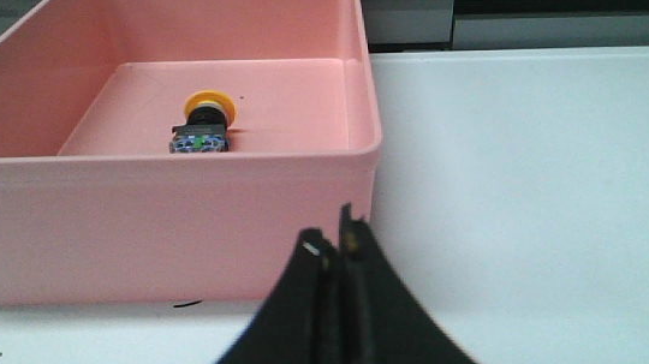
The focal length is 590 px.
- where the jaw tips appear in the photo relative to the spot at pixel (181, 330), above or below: above
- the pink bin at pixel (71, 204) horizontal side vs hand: left
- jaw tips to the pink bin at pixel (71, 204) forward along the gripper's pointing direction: 0.147m
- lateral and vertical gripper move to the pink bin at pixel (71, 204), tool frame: left: 0.123m, down: 0.069m
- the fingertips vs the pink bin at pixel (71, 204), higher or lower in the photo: lower
